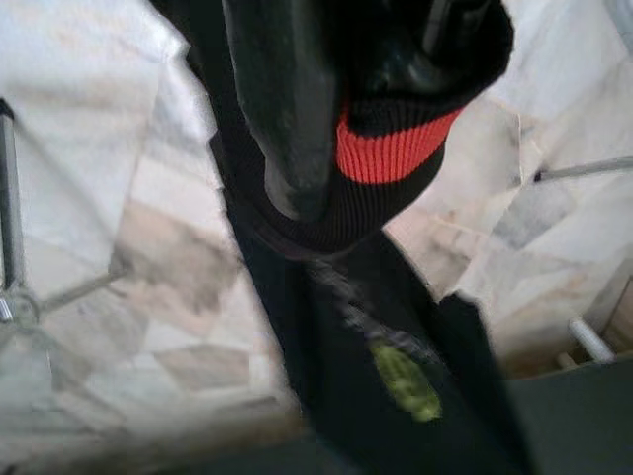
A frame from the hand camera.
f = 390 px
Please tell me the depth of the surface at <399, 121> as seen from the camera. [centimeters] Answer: 7.6 cm
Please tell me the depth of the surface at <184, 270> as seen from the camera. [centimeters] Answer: 93.1 cm
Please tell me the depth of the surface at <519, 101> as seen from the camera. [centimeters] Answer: 88.9 cm
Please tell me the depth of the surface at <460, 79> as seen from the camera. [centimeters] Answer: 7.2 cm
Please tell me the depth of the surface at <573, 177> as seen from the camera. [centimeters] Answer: 106.1 cm
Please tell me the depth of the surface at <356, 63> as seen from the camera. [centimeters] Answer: 7.4 cm
